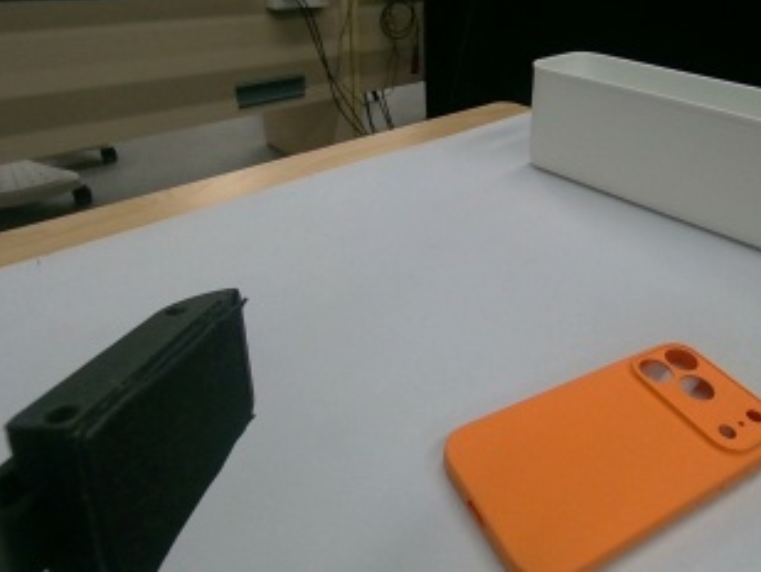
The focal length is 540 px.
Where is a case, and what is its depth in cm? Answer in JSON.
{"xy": [614, 454], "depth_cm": 22.9}
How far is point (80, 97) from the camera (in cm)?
118.3
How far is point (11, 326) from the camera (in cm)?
29.1
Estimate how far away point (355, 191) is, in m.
0.46
